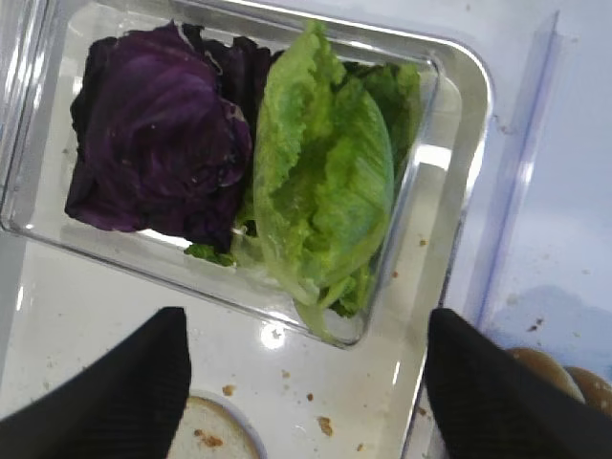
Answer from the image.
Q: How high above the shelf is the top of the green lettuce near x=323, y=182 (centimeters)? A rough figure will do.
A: 6 cm.
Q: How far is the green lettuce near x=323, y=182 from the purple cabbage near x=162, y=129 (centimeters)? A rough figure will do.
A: 8 cm.
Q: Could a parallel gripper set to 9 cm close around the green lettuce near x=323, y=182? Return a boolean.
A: True
